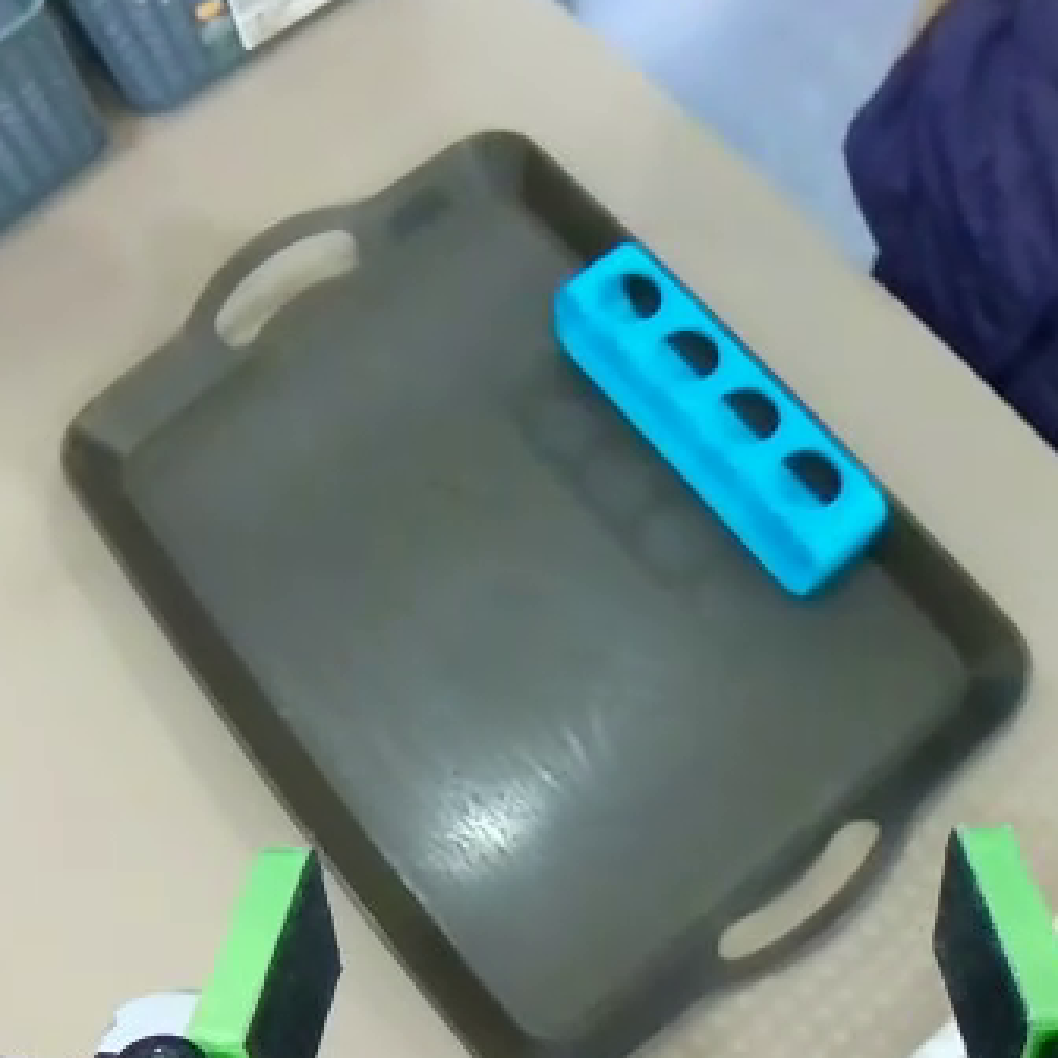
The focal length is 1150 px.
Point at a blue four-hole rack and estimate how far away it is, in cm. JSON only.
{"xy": [719, 417], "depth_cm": 48.2}
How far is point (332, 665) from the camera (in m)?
0.498
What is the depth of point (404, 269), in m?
0.567
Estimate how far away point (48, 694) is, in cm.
49.9
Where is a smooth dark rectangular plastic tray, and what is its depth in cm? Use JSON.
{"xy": [398, 713], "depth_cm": 49.0}
